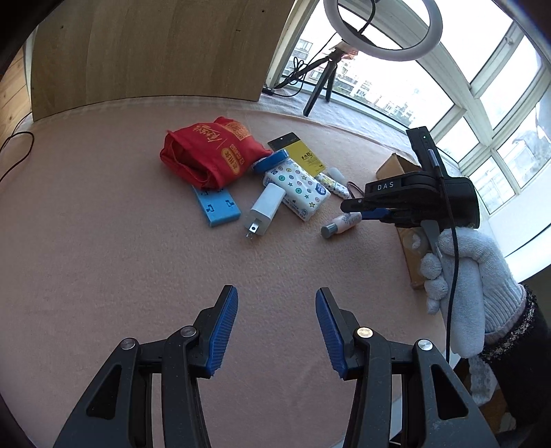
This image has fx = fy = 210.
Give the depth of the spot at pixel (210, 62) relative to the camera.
28.8 centimetres
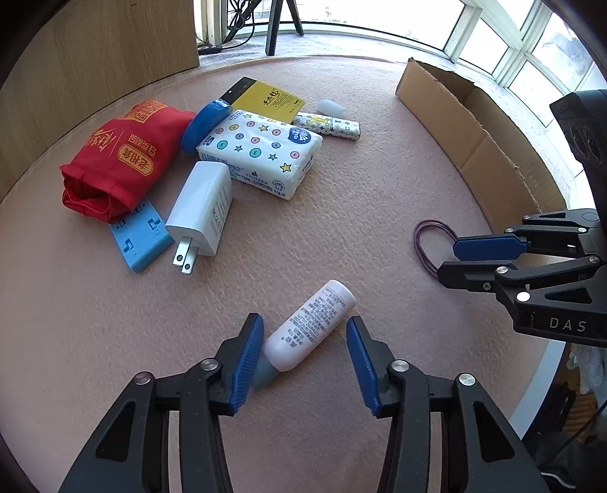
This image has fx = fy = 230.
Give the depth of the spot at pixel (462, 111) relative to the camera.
16.2 centimetres
